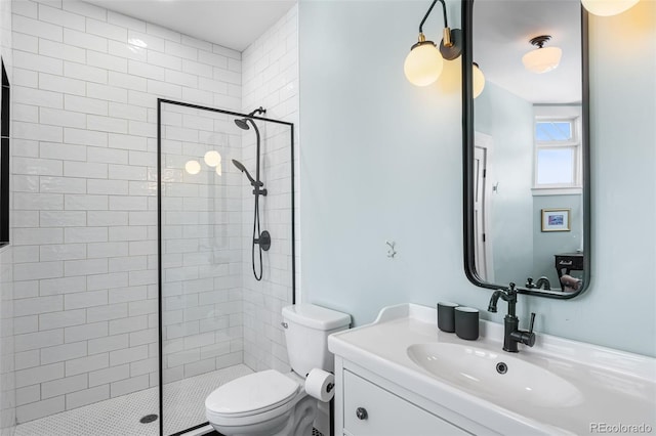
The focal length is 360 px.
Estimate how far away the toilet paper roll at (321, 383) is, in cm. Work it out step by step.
Edges: (321, 369), (321, 401)
True size: about 14.8 cm
Apparent size = 401 - 369 = 32 px
Distance from the camera = focal length * true size / apparent size = 360 * 14.8 / 32 = 166.5 cm
